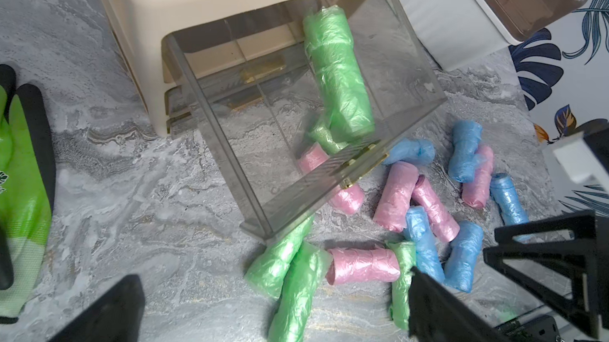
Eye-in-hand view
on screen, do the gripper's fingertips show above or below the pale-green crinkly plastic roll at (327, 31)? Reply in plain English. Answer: The gripper's fingertips appear below the pale-green crinkly plastic roll at (327, 31) in the shot.
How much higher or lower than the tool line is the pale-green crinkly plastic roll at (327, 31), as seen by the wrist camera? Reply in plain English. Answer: Jog 0.055m up.
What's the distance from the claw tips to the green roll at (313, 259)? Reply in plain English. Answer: I'd put it at 0.267m.
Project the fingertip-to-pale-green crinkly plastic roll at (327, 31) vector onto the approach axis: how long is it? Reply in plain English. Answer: 0.177m from the fingertips.
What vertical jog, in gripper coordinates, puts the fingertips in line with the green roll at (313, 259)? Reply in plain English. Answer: Go 0.195m down.
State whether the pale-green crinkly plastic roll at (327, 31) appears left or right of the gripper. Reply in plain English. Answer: Right, judging by the image.
